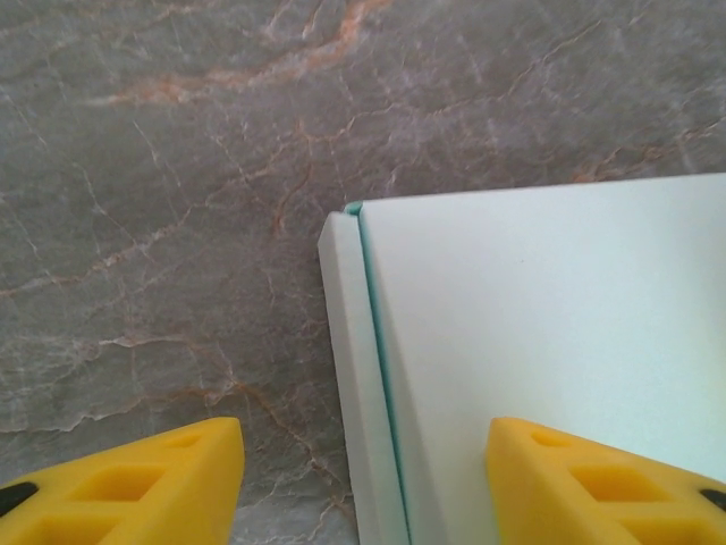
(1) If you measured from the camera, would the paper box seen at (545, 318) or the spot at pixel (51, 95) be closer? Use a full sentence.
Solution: In the depth comparison of the paper box seen at (545, 318) and the spot at pixel (51, 95), the closer one is the paper box seen at (545, 318).
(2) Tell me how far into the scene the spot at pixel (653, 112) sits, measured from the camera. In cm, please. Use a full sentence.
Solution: In camera coordinates, the spot at pixel (653, 112) has a depth of 20.1 cm.
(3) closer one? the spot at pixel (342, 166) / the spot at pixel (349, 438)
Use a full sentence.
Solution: Of the spot at pixel (349, 438) and the spot at pixel (342, 166), the one nearer the lens is the spot at pixel (349, 438).
